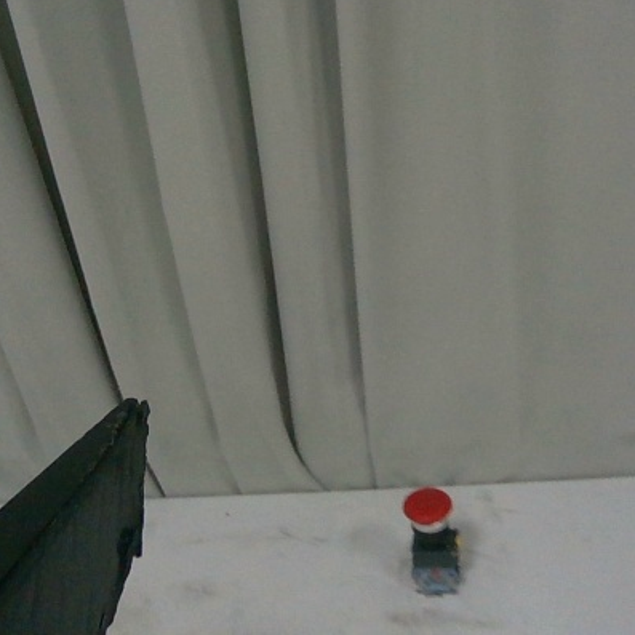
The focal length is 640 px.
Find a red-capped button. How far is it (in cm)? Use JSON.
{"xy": [429, 506], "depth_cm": 48.3}
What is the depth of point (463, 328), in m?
0.53
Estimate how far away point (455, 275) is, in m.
0.52
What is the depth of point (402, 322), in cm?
53.3
